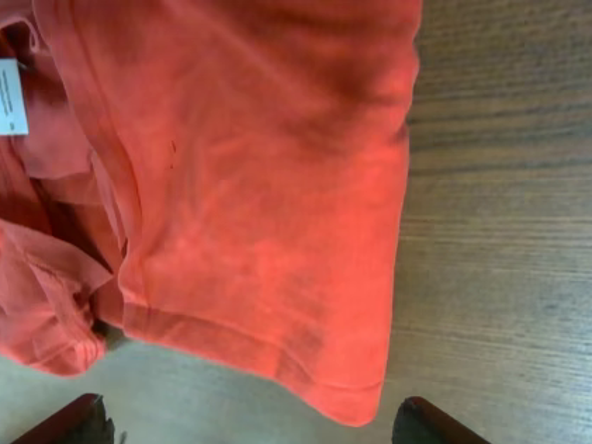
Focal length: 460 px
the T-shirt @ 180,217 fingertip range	5.3 inches
